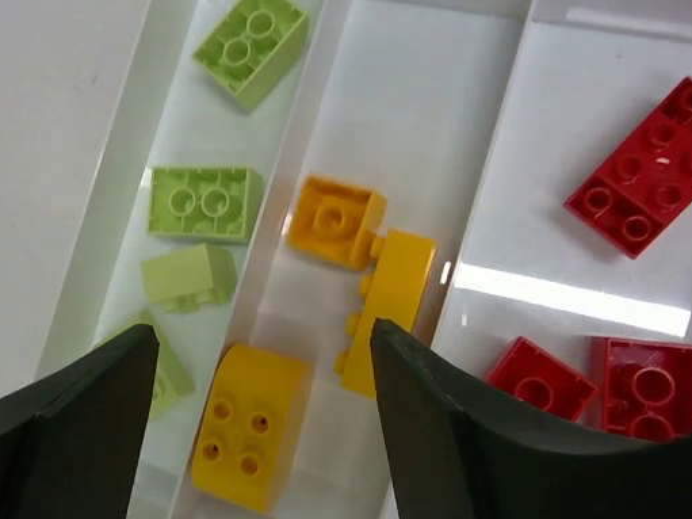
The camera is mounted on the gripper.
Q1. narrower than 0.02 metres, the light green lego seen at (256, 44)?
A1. no

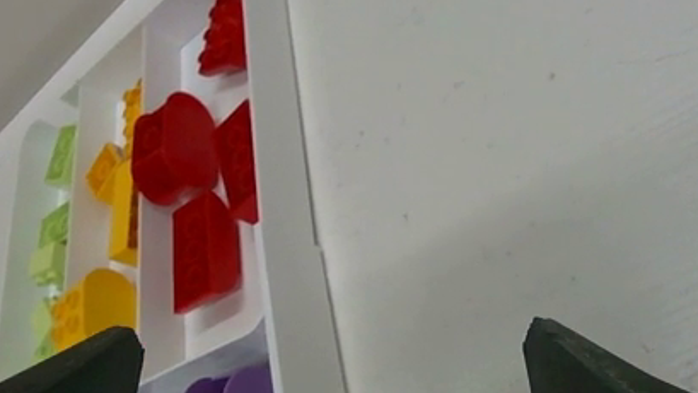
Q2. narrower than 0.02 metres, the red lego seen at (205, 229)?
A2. no

